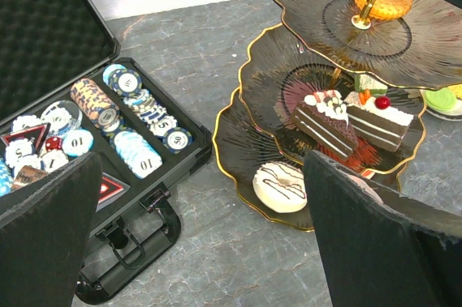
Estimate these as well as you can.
If this image were projected onto a see-through screen, is the poker chips located at <132, 148> on the right or left for viewers on the projector's side? left
In a selfie-style mirrored version of this photo, is the poker chips located at <132, 148> on the left side? no
